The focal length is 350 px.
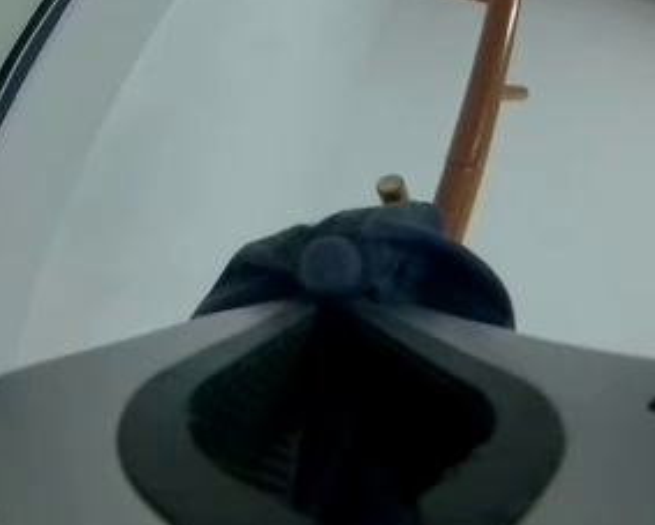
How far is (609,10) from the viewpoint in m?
0.936

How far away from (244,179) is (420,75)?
835 mm

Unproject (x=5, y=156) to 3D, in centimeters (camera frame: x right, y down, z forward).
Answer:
(-44.4, -10.7, 36.6)

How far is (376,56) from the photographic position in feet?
3.694

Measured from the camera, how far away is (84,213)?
37.0cm

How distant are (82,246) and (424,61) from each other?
121.0 cm

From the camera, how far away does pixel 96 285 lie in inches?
17.44

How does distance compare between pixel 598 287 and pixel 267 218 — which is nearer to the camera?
pixel 267 218

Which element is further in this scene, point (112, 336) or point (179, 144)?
point (112, 336)

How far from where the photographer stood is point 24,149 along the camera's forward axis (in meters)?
0.357

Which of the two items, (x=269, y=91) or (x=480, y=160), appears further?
(x=269, y=91)

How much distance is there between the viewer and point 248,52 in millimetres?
492

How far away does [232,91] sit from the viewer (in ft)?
1.671

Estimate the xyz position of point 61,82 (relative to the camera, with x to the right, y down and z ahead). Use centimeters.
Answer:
(-35.4, -20.6, 34.4)

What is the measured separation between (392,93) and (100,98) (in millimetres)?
1038

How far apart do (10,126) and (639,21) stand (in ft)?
6.579

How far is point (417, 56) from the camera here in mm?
1101
